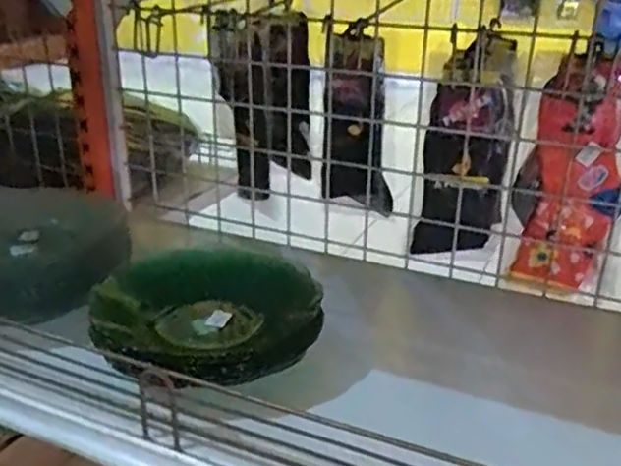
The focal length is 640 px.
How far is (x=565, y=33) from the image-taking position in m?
0.581

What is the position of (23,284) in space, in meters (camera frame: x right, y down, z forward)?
(-0.268, 0.048, 0.601)

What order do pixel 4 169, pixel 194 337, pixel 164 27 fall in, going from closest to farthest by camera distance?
pixel 194 337, pixel 164 27, pixel 4 169

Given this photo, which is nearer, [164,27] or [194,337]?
[194,337]

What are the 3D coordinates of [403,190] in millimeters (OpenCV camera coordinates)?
(103, -47, 714)

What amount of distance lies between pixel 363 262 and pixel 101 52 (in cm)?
41.6

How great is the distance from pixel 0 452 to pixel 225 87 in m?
0.529

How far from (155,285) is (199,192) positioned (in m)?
0.549

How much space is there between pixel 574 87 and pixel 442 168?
15.1 centimetres

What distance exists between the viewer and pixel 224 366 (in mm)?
469

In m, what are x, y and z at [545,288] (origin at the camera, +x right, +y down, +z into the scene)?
(0.248, 0.058, 0.677)

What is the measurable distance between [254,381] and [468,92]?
36.0cm

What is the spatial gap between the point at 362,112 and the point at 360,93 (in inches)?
0.85

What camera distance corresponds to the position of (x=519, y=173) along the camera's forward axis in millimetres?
660

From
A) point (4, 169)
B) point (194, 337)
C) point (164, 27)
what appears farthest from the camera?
point (4, 169)

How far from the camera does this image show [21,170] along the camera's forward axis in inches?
39.98

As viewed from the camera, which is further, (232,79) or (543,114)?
(232,79)

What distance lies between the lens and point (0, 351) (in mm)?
523

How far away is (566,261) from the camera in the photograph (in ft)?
2.186

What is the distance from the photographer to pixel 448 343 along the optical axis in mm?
621

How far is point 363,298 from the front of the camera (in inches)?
27.03

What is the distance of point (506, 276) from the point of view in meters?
0.690
